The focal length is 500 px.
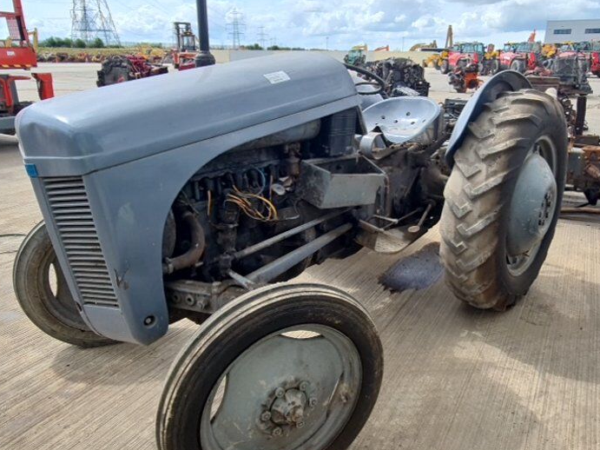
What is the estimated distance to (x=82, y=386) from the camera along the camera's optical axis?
2.46m

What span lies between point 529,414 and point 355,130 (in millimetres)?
1628

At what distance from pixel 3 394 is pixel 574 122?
7722 millimetres

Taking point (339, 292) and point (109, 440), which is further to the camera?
point (109, 440)

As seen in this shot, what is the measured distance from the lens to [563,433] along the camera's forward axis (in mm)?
2078

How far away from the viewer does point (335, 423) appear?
189 centimetres

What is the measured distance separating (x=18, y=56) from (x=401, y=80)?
8.26 meters

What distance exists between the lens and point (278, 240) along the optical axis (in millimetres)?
2362

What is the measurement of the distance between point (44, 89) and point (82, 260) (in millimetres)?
8092

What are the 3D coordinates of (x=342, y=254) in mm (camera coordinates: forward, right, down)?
(2985, 256, 179)

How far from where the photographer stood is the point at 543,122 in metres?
2.70

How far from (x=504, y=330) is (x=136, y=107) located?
230 centimetres

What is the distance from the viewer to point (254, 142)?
219cm

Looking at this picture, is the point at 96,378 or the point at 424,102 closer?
the point at 96,378

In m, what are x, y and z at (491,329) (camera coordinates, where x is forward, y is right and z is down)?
(2.87, 1.11, 0.61)

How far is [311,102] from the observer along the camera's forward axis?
2.37 meters

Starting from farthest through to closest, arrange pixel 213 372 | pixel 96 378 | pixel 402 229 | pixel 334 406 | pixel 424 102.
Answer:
pixel 424 102 → pixel 402 229 → pixel 96 378 → pixel 334 406 → pixel 213 372

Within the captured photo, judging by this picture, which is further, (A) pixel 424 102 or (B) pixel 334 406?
(A) pixel 424 102

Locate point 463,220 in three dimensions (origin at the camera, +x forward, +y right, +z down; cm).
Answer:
(250, 82, -2)

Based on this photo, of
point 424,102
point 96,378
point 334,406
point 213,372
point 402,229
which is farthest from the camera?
point 424,102

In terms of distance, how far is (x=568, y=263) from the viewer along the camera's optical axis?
373cm

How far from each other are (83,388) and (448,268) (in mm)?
1910

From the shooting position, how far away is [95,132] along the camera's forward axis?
1.66 meters
